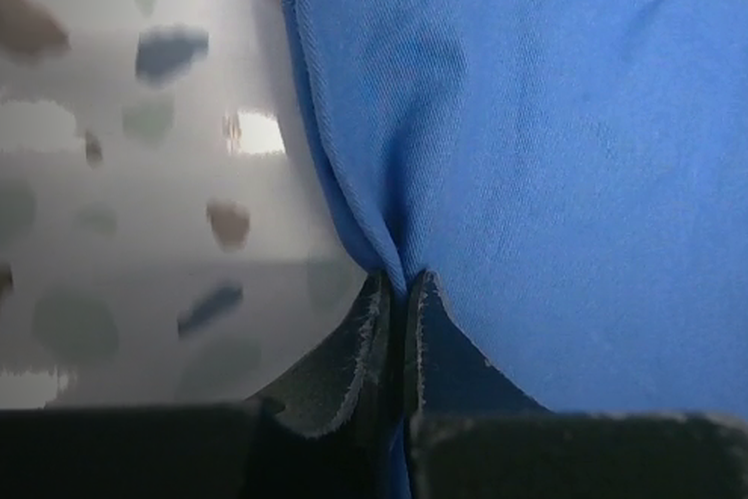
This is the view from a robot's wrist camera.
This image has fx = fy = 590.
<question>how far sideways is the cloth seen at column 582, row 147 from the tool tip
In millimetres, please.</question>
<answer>right: 50</answer>
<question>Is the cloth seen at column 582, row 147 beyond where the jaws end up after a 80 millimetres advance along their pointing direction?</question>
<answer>No.</answer>
